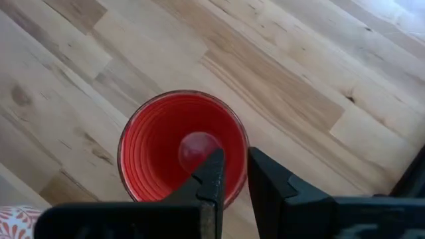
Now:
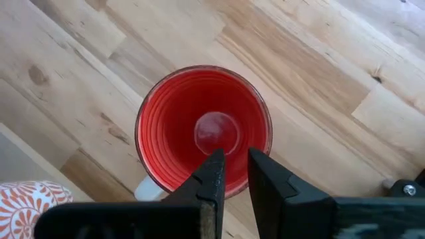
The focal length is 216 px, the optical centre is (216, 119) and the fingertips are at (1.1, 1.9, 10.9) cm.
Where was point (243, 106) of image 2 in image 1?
[223, 128]
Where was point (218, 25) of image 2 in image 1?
[201, 48]
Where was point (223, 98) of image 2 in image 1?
[206, 119]
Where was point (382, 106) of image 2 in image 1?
[356, 124]
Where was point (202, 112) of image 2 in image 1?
[186, 132]
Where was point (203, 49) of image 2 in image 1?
[188, 70]
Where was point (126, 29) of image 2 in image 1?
[113, 51]
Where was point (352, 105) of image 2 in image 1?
[330, 124]
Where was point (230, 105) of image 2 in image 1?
[212, 126]
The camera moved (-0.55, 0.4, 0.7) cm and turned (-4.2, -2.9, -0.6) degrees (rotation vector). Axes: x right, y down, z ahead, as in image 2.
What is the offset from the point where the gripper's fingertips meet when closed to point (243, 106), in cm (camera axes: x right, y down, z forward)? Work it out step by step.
In image 1: (223, 128)
Lens distortion: small
With the camera's turn undone = (223, 128) rotated by (4.2, 2.9, 0.6) degrees = (234, 112)
Parallax in x = 234 − 243 = -9 px, too small to triangulate
Estimated depth ≈ 16.4 cm
Right of the camera = (x − centre x) × depth ÷ focal length = (243 − 216) × 16.4 ÷ 216 = 2.0 cm
Down from the camera = (y − centre y) × depth ÷ focal length = (106 − 119) × 16.4 ÷ 216 = -1.0 cm
Offset = (right, down, depth) − fingertips = (2.0, -1.0, 16.4) − (1.1, 1.9, 10.9) = (0.9, -2.9, 5.5) cm
Would closing now pinch that exact spot? no
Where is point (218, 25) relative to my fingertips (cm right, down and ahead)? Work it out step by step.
In image 1: (201, 48)
Lens distortion: small
With the camera's turn undone = (201, 48) rotated by (4.2, 2.9, 0.6) degrees = (213, 30)
Parallax in x = 213 − 218 = -5 px, too small to triangulate
Estimated depth ≈ 24.9 cm
Right of the camera = (x − centre x) × depth ÷ focal length = (218 − 216) × 24.9 ÷ 216 = 0.2 cm
Down from the camera = (y − centre y) × depth ÷ focal length = (25 − 119) × 24.9 ÷ 216 = -10.8 cm
Offset = (right, down, depth) − fingertips = (0.2, -10.8, 24.9) − (1.1, 1.9, 10.9) = (-0.9, -12.7, 14.0) cm
Would closing now pinch that exact spot? no
